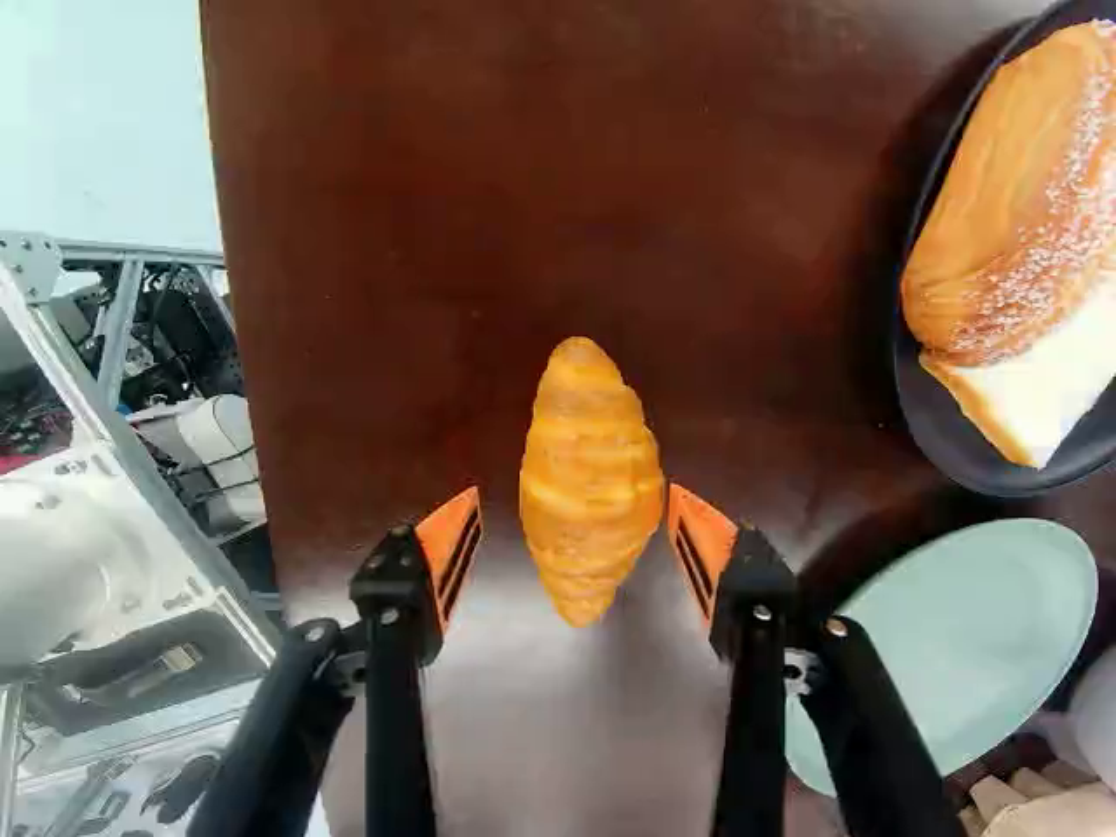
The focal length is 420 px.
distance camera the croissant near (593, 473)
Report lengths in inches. About 6.8 inches.
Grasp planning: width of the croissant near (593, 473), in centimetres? About 6.6 centimetres.
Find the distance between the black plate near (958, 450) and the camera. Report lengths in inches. About 9.5 inches.
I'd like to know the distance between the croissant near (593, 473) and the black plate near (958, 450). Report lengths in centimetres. About 22.9 centimetres.
